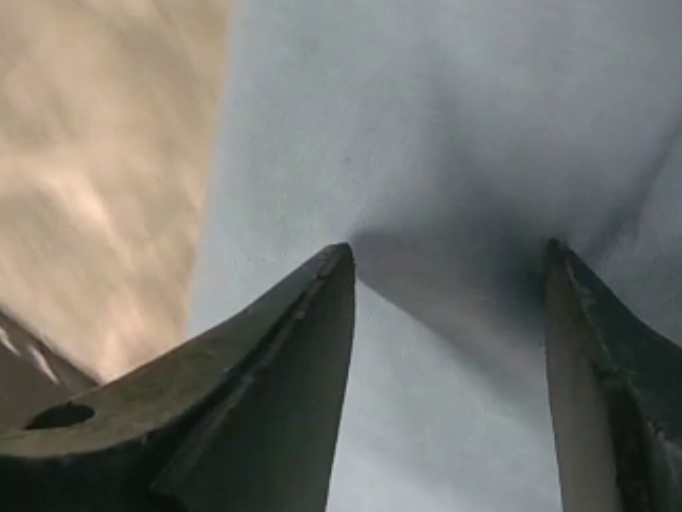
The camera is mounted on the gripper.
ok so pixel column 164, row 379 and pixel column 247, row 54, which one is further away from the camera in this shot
Pixel column 247, row 54

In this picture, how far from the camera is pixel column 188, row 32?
~14.8 cm

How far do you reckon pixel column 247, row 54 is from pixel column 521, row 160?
~5.1 cm

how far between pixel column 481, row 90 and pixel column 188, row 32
~5.3 cm

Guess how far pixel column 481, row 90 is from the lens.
~13.2 cm

